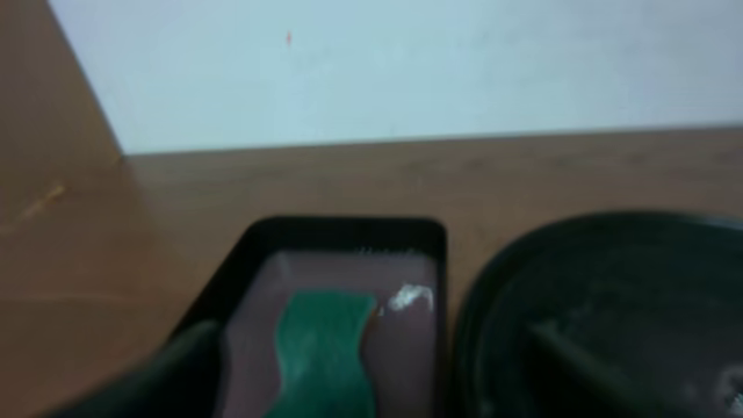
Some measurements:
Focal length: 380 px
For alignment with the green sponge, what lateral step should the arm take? Left: 2.7 cm
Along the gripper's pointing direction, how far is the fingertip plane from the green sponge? 8.4 cm
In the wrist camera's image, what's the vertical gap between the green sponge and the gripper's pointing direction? Down: 12.1 cm
